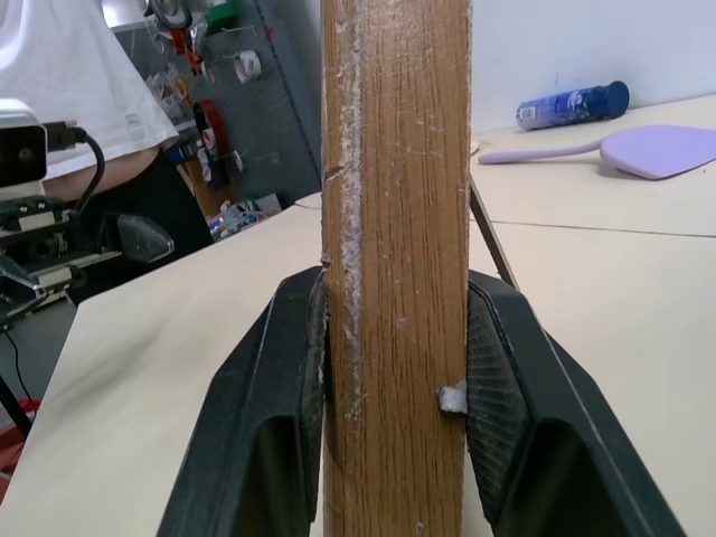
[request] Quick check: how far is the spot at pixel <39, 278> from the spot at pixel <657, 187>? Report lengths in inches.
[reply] 17.4
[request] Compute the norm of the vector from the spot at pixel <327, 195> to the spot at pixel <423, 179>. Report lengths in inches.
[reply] 0.7
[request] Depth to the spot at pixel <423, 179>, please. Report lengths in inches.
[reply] 3.3
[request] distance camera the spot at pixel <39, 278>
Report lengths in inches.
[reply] 9.6
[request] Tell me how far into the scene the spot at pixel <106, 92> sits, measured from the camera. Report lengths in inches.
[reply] 33.6
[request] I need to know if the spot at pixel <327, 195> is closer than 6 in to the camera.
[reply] yes
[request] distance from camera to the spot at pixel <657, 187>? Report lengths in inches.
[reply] 13.9
